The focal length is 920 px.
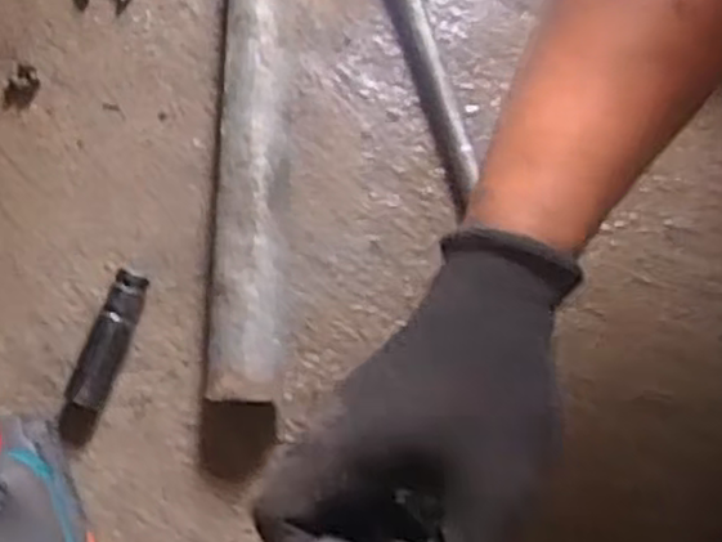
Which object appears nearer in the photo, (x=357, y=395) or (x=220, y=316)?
(x=357, y=395)

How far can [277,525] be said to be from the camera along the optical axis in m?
0.357

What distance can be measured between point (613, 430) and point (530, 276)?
0.223m

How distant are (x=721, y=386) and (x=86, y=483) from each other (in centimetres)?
35.5

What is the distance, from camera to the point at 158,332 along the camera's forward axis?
20.59 inches

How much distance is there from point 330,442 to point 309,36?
292 millimetres

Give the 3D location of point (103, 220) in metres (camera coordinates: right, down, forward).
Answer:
(-0.151, -0.029, 0.525)

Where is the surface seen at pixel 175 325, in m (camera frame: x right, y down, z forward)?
(-0.107, 0.031, 0.525)

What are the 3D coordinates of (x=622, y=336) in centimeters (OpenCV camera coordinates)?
(14.4, 3.5, 56.2)

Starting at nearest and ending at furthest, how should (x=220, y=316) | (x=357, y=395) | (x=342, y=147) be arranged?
(x=357, y=395) < (x=220, y=316) < (x=342, y=147)

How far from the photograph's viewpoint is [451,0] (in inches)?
22.60

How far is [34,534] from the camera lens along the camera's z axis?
43.9 cm

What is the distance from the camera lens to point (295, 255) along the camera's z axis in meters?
0.536

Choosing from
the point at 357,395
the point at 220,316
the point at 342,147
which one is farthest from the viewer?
the point at 342,147

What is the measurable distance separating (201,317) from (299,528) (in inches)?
7.73

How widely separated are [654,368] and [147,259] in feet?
0.956

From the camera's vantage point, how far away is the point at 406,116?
56.2 cm

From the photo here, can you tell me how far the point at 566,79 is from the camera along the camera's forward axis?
36.1 cm

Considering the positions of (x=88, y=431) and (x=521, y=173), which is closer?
(x=521, y=173)

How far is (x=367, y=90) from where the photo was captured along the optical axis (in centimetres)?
56.0

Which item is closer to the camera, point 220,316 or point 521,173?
point 521,173

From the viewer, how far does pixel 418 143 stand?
1.836 feet
